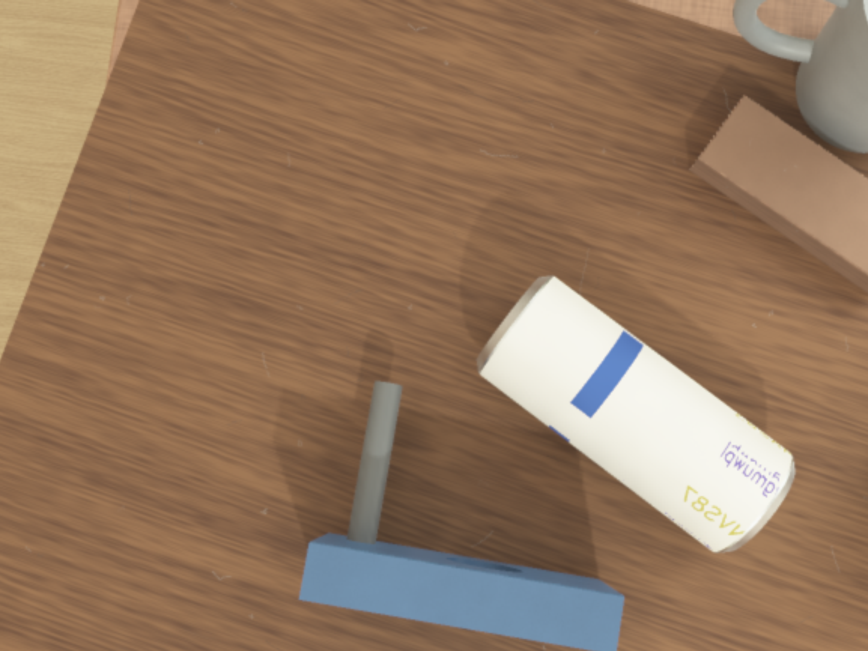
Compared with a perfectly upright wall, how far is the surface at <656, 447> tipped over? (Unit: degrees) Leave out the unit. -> 70
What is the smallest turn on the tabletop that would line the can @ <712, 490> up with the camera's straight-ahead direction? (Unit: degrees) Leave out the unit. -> 49
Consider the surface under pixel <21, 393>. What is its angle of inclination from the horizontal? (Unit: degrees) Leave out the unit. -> 0
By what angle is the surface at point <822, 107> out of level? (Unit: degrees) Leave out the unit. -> 86
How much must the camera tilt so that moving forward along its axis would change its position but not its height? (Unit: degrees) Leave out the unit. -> 82
